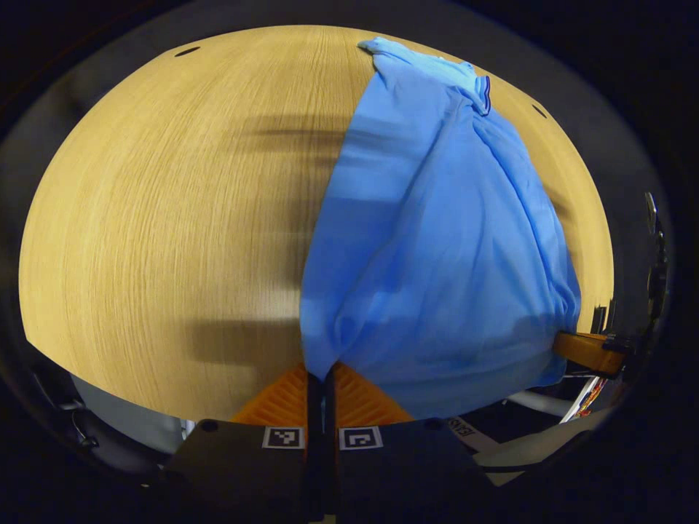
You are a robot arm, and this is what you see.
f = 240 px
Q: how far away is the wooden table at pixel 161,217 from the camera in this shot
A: 0.121 metres
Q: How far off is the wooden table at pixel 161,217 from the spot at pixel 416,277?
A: 0.180 metres
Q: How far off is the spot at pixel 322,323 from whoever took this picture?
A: 0.128 metres
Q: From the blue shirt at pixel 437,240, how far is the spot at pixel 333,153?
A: 0.101 metres
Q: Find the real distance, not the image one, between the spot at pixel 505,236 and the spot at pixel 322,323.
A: 0.167 metres
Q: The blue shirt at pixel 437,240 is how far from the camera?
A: 0.151 metres
